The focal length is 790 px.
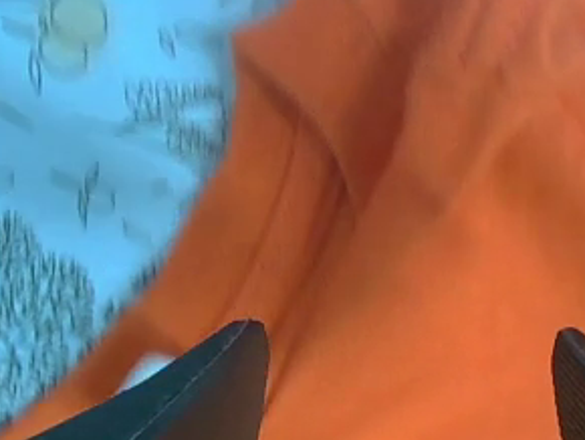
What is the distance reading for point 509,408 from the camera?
19.8 centimetres

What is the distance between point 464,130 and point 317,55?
0.032m

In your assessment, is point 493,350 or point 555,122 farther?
point 493,350

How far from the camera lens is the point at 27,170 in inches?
6.59

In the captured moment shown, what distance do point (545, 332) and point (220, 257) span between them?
0.080 metres

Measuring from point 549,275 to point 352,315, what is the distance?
0.156 feet

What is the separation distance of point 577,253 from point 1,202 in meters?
0.124

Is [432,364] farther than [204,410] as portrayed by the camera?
Yes

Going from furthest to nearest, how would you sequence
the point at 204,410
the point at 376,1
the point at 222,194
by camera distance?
the point at 222,194
the point at 376,1
the point at 204,410

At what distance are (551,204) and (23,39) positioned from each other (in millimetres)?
111

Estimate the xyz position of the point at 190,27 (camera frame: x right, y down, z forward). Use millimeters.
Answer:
(-19, -37, 160)

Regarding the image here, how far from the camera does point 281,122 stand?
16.6 centimetres

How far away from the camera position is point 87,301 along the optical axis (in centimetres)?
18.1

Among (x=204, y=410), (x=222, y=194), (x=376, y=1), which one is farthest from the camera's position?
(x=222, y=194)

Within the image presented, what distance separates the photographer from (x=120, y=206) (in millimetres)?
173

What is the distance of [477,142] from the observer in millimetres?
155

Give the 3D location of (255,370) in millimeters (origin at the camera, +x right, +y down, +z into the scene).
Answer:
(-6, 27, 145)

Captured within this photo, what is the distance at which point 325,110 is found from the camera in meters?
0.160

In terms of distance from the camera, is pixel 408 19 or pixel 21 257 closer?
pixel 408 19

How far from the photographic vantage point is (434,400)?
0.192 meters

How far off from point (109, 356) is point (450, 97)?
96 millimetres

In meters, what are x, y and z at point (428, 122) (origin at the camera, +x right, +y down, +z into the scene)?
(0.027, -0.019, 0.154)

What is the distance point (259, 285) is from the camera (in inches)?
7.05
